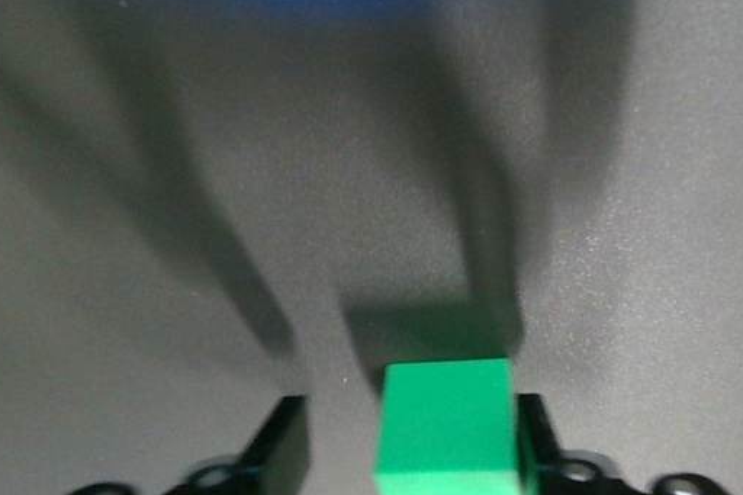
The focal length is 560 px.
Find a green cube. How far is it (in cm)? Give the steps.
Position in the image: (447, 469)
Opposite edges: (376, 455), (515, 447)
Apparent span = √((515 - 376)² + (455 - 447)²) = 139 px
Physical span ≈ 3.4 cm
Distance = focal length × physical span / apparent span = 560 × 3.4 / 139 = 13.7 cm
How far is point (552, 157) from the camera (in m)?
0.12
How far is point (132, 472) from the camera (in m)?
0.20
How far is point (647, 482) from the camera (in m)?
0.19
